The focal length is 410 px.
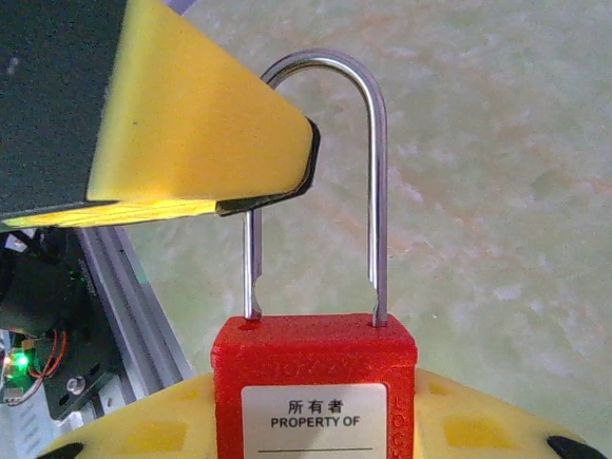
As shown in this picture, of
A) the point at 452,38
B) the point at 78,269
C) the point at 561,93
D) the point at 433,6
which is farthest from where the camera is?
the point at 78,269

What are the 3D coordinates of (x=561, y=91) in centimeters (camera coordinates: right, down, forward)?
(15.4, -8.3, 24.5)

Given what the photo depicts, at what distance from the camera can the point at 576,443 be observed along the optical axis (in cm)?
6.1

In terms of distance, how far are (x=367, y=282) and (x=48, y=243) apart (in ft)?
1.066

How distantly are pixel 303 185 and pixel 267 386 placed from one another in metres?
0.040

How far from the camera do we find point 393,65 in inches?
12.30

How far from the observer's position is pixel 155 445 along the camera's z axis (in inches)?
2.70

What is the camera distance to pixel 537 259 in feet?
0.704

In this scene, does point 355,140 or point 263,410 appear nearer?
point 263,410

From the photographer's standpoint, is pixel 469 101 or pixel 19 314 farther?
pixel 19 314

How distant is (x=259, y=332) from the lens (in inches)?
3.18

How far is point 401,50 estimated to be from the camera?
1.033 feet

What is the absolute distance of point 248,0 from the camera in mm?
441

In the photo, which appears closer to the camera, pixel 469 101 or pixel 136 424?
pixel 136 424

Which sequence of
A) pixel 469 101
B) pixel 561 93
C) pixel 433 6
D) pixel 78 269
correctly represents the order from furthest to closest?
pixel 78 269, pixel 433 6, pixel 469 101, pixel 561 93

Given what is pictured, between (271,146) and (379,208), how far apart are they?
0.024 meters

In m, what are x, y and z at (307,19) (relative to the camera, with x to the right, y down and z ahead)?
(0.001, -0.195, 0.382)

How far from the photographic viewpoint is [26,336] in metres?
0.369

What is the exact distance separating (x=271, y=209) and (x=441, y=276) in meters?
0.135

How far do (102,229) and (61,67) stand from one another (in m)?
0.376

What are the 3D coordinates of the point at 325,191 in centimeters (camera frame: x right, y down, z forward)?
(1.4, -2.7, 29.4)

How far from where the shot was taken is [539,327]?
202mm

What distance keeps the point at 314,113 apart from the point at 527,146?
0.518 ft
